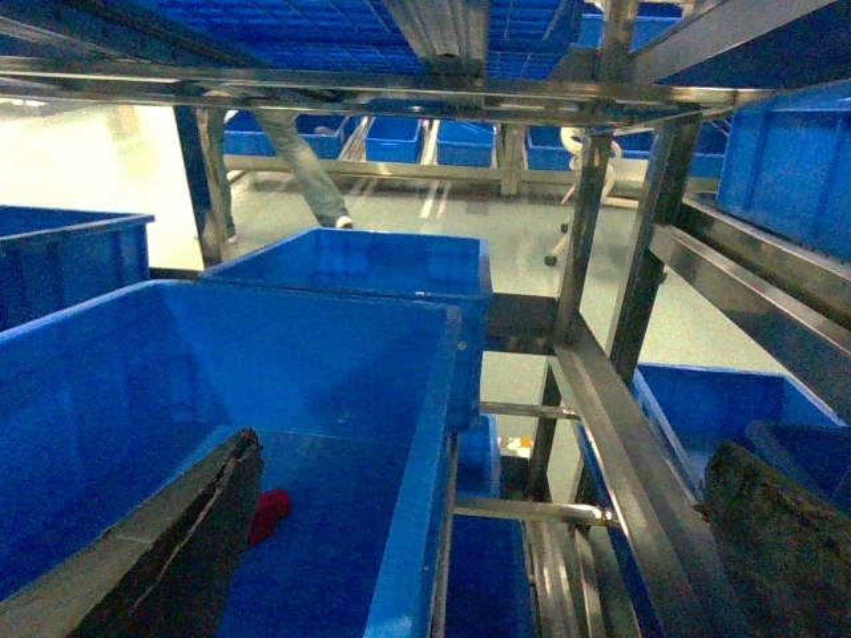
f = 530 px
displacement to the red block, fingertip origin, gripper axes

Left by 0.147 meters, down by 0.278 meters, forward by 0.220 meters

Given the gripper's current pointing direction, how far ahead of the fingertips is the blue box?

0.143 meters

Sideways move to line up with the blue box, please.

Left by 0.015 meters

